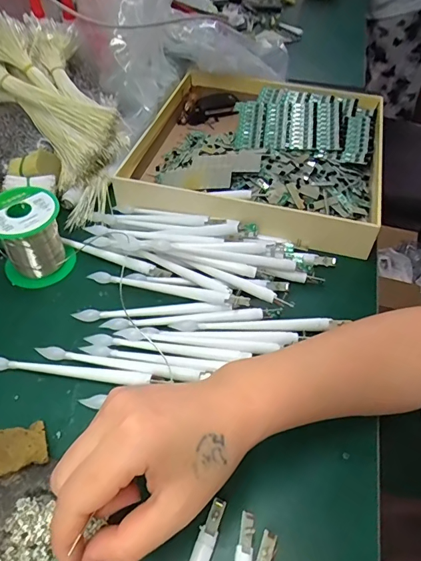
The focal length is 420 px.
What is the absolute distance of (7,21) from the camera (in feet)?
1.432

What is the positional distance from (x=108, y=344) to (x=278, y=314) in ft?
0.503

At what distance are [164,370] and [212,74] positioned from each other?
1.374ft

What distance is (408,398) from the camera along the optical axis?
11.66 inches

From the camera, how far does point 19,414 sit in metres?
0.322

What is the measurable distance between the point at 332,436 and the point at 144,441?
169 millimetres

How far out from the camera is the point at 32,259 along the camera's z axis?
397 mm

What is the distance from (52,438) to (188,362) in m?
0.116

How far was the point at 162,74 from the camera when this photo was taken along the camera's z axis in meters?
0.536

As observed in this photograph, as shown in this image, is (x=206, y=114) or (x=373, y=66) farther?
(x=373, y=66)

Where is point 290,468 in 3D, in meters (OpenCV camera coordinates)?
(0.057, 0.135, 0.297)

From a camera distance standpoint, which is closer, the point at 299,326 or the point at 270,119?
the point at 299,326

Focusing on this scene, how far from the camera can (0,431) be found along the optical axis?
30.0 cm

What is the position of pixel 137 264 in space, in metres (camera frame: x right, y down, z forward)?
(-0.072, -0.016, 0.412)

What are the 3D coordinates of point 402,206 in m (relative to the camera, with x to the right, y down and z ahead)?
(0.471, -0.181, 1.022)

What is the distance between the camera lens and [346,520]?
0.280 meters

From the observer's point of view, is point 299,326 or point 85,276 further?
point 85,276

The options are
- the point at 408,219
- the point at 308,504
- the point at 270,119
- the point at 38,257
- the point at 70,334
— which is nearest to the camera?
the point at 308,504

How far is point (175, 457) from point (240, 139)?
41.1 centimetres

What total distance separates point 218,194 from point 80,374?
219mm

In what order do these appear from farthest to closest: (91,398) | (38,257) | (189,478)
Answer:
1. (38,257)
2. (91,398)
3. (189,478)

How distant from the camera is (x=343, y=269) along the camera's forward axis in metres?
0.426

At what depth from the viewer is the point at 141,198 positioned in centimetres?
45.1
